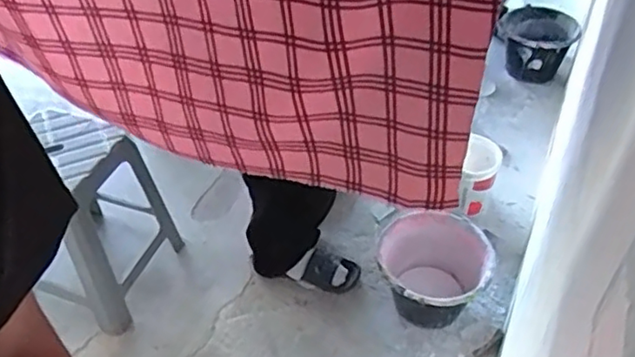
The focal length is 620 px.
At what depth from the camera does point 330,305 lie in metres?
1.698

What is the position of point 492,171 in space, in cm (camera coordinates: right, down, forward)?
(53.3, -2.2, 188.5)

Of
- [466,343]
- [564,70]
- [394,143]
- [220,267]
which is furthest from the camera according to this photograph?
[564,70]

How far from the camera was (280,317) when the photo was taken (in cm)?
167.1

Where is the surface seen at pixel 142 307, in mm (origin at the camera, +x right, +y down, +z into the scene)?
(-477, 352, 1687)

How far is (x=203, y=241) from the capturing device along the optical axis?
74.20 inches

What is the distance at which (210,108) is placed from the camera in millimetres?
766

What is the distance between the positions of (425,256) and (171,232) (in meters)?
0.742

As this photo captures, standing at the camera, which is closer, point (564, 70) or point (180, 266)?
point (180, 266)

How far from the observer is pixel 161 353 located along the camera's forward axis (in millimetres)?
1590

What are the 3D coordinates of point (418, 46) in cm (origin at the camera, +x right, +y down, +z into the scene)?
(9.9, -12.9, 60.7)

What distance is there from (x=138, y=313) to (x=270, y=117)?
1.126 meters

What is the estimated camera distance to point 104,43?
0.760m

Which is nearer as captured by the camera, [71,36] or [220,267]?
[71,36]

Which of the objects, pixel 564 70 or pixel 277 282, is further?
pixel 564 70

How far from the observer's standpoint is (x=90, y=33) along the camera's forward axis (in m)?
0.753

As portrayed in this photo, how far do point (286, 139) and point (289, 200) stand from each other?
0.769 metres

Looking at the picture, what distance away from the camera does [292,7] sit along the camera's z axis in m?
0.616

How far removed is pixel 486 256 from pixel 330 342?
0.465m

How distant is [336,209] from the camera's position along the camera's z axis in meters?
1.972

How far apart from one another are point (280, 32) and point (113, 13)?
220 mm

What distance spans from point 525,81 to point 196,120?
198.0 cm

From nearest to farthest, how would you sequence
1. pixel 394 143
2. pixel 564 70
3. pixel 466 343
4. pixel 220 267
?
pixel 394 143, pixel 466 343, pixel 220 267, pixel 564 70
